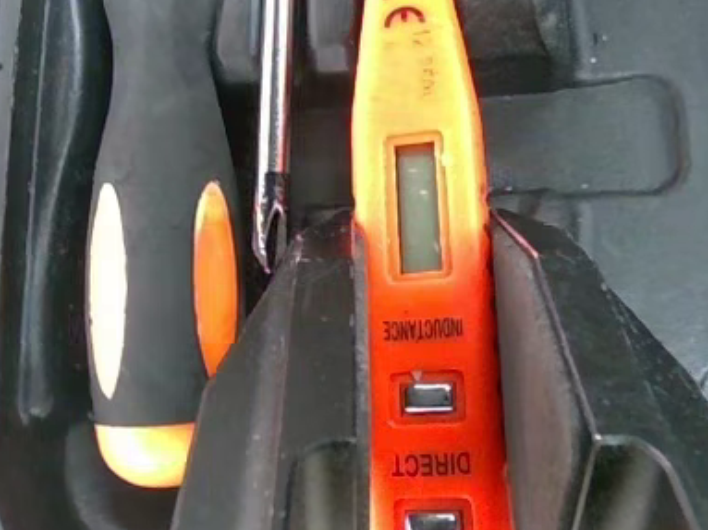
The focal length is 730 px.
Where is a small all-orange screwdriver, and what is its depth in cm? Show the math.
Position in the image: (411, 122)
Endpoints: (353, 218), (489, 212)
Size in the image = √((489 − 353)² + (218 − 212)²) = 136 px
True size ≈ 1.7 cm
Distance from the camera = focal length × true size / size in the image = 730 × 1.7 / 136 = 9.1 cm
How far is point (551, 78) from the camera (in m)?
0.113
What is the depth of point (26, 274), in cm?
11.2
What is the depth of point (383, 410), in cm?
8.8
